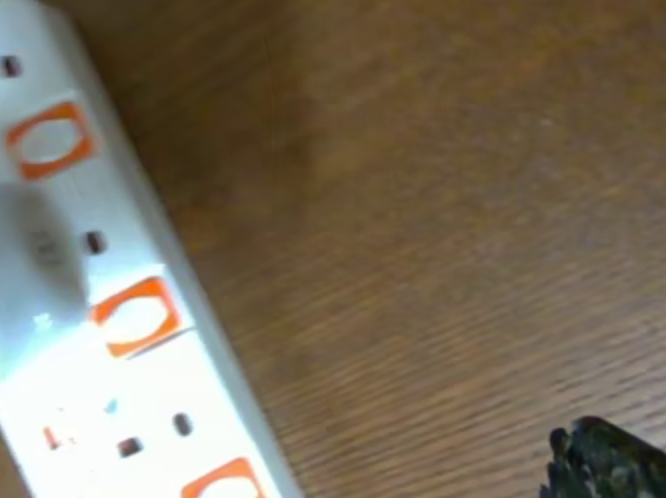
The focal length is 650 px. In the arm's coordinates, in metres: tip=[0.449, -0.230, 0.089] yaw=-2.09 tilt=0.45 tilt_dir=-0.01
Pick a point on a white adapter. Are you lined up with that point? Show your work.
White adapter: at (69, 331)
Where the gripper would land: (334, 313)
Offset right in the image ~ -0.062 m
Offset up in the image ~ 0.000 m
Image right, in the arm's axes = (cos(yaw), sin(yaw)) = (cos(-2.09), sin(-2.09)) = (-0.496, -0.868)
Image up, in the arm's axes = (-sin(yaw), cos(yaw)) = (0.868, -0.496)
Move = offset right * image right + offset up * image up = -0.062 * (-0.496, -0.868) + 0.000 * (0.868, -0.496) = (0.031, 0.054) m
Target = tip + move = (0.449, -0.230) + (0.031, 0.054) = (0.480, -0.176) m
Length of the move = sqrt(0.031**2 + 0.054**2) = 0.062 m
Lined up (within 0.02 m)? 0.062 >= 0.02, so no
